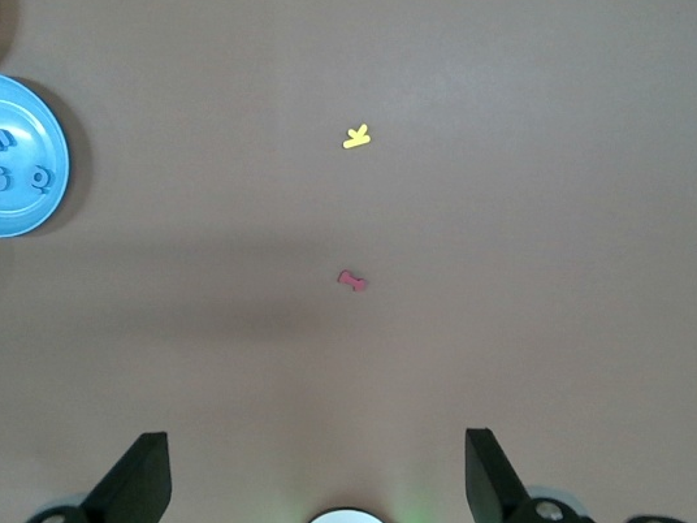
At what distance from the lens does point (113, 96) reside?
2.001 feet

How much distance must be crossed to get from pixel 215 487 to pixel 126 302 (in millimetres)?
298

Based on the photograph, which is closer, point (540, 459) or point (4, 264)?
point (4, 264)

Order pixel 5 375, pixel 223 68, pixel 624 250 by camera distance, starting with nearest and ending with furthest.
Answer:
1. pixel 223 68
2. pixel 624 250
3. pixel 5 375

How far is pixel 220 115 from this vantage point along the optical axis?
2.013ft

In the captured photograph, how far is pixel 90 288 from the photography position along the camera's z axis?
665 mm

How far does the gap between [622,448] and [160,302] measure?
26.51 inches

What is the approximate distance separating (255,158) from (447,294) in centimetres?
30.3

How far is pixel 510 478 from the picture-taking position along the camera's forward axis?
0.387 feet

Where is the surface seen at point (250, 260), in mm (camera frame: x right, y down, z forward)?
(-127, -1, 654)

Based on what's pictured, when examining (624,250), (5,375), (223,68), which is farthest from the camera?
(5,375)

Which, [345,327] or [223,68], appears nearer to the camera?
[223,68]

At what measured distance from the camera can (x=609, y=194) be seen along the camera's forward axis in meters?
0.630

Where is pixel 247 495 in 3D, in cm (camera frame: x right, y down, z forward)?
(-14.6, 34.0, 73.2)

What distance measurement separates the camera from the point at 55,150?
61.7 centimetres

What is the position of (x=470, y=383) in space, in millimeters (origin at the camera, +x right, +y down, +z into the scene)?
(166, 167, 689)

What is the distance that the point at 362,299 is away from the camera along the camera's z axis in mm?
664

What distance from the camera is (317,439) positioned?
2.330 ft

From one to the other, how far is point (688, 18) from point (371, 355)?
1.846ft

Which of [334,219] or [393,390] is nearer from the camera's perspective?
[334,219]

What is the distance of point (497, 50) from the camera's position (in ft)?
1.947

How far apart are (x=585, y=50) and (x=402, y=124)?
0.767ft

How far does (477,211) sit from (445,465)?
364 mm
